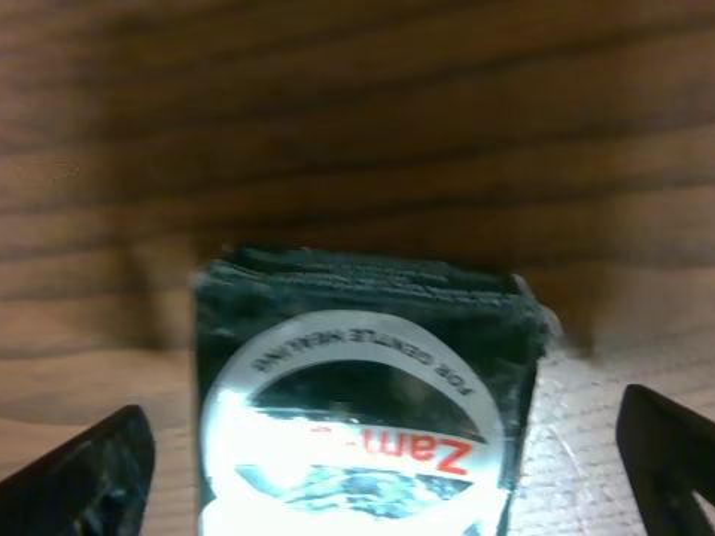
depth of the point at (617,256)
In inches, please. Roughly 4.0 in.
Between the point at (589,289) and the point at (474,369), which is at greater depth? The point at (589,289) is farther.
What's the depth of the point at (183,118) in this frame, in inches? 4.0 in.
